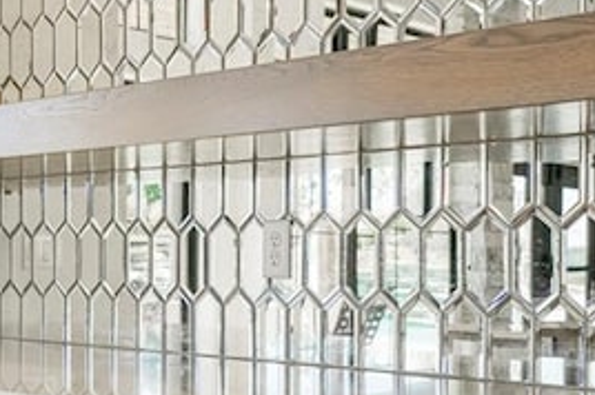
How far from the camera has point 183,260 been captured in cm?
251

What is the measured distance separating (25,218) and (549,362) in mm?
1518

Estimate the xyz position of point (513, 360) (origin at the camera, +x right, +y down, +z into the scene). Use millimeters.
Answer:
(370, 279, 1943)

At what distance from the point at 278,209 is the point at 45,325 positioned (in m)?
0.79

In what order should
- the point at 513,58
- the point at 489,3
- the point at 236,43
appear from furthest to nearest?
the point at 236,43
the point at 489,3
the point at 513,58

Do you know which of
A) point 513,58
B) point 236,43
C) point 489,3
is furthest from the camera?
point 236,43

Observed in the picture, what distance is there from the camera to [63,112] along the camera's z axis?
2239 mm

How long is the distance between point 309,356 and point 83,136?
61cm

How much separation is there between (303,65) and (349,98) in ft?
0.39

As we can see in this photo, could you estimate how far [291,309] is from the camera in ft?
7.58

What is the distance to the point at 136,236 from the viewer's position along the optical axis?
8.60 ft

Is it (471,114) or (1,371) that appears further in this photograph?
(1,371)

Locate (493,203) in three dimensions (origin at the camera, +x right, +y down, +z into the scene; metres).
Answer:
(0.34, 0.01, 1.99)

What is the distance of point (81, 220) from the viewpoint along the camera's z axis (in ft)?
9.08

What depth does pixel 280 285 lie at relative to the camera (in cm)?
233

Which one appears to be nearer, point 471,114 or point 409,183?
point 471,114

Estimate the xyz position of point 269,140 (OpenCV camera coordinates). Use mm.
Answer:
(-49, -101, 2072)

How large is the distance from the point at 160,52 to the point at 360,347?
85 centimetres

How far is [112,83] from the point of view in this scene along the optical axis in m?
2.68

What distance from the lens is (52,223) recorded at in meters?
2.84

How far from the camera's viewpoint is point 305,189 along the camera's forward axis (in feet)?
7.58

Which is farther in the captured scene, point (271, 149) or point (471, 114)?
point (271, 149)

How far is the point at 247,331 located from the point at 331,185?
1.21 ft
